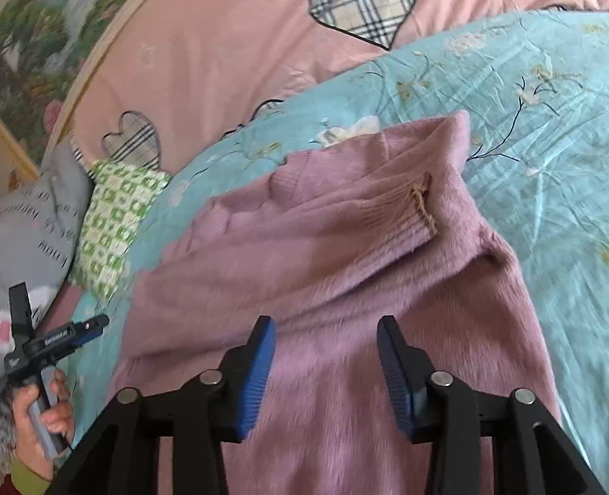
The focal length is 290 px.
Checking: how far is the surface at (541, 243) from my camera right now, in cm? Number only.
13.6
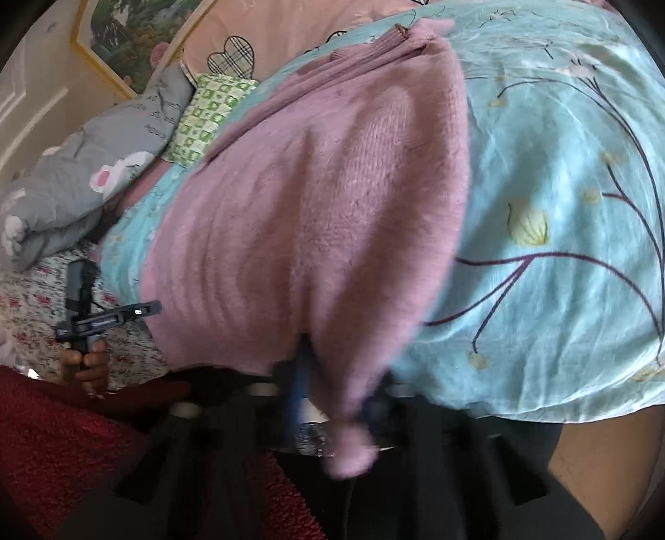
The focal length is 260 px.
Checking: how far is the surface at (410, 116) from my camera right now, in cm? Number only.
10.0
